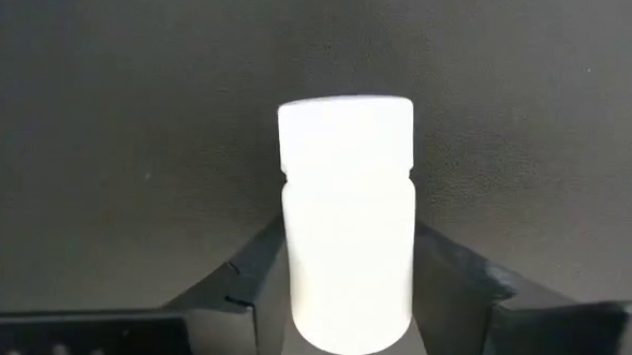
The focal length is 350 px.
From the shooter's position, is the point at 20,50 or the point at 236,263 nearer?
the point at 236,263

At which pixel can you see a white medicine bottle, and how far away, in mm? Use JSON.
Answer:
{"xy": [347, 222], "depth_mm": 81}

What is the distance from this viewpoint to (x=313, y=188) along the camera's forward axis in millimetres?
81

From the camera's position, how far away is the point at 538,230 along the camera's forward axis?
107 mm

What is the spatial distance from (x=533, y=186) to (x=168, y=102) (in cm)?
11.5

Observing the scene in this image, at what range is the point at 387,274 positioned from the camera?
3.32 inches

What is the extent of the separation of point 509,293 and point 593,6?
0.083m

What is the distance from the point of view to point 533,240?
0.108m

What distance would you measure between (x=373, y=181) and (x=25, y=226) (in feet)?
0.418

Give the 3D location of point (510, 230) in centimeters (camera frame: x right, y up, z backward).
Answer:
(6.1, -1.6, -10.7)

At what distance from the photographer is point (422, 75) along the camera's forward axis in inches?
3.94

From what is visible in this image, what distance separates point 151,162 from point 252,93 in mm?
41

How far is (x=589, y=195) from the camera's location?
10.3 cm

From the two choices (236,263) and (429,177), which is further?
(429,177)

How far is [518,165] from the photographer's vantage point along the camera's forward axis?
0.103m

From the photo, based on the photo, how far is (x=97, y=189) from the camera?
0.389 ft

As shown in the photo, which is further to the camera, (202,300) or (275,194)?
(275,194)

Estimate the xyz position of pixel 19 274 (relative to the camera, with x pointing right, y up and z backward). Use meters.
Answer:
(-0.111, -0.036, -0.130)
